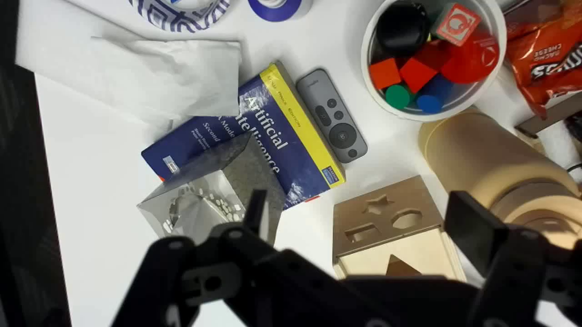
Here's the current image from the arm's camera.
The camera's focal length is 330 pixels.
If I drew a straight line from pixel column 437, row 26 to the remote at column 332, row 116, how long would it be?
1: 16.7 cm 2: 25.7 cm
1
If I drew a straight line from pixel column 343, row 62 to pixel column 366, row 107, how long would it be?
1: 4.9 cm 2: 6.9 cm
2
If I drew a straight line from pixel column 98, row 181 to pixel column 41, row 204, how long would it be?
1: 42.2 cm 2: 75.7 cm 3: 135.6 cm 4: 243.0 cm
3
